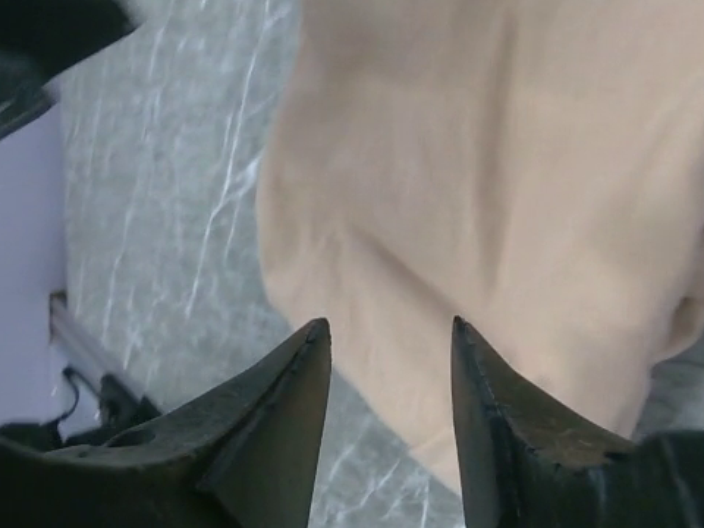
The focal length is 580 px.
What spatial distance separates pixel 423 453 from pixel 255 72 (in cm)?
26.6

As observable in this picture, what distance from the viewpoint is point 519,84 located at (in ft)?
0.711

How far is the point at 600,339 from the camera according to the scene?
0.177m

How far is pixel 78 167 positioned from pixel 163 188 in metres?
0.208

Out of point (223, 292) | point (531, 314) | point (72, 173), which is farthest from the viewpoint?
point (72, 173)

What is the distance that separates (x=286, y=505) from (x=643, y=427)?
173 mm

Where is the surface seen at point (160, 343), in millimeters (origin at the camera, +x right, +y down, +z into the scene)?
(-177, 74, 554)

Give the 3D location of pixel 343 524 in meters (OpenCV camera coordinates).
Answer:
(-0.005, 0.169, 0.375)

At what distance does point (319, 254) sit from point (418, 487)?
141 mm

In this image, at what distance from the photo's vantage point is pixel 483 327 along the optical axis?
0.785 feet

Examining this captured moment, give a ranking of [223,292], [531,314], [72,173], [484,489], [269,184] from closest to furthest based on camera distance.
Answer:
[484,489] < [531,314] < [269,184] < [223,292] < [72,173]

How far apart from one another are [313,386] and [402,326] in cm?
14.1

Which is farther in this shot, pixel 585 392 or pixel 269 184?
pixel 269 184

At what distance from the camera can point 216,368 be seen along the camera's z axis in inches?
18.88

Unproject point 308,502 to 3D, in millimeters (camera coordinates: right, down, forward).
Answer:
(-9, 51, 124)

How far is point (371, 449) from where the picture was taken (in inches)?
13.57

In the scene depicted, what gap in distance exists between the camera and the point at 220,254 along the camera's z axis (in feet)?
1.475

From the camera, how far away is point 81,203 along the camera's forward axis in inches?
26.32

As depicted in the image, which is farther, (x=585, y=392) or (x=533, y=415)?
(x=585, y=392)

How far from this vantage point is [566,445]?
0.223ft

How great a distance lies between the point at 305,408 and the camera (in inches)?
4.65

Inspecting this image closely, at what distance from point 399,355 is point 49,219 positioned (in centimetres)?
63.5
